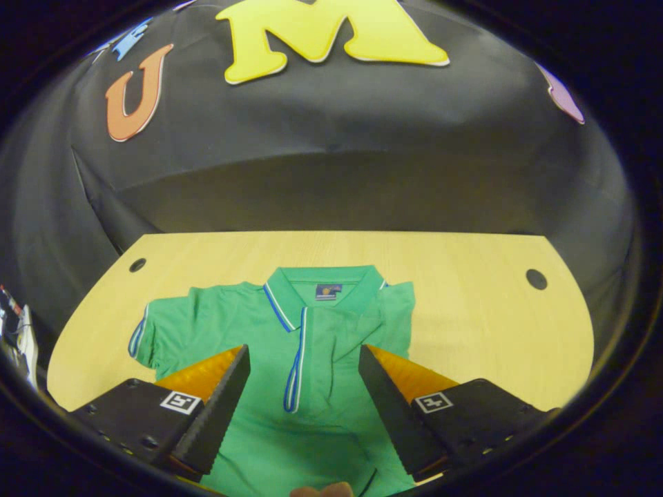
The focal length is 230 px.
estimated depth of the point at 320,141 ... 291 millimetres.
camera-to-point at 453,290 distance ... 295 millimetres.
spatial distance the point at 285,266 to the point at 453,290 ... 279 millimetres.
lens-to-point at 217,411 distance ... 62 millimetres.
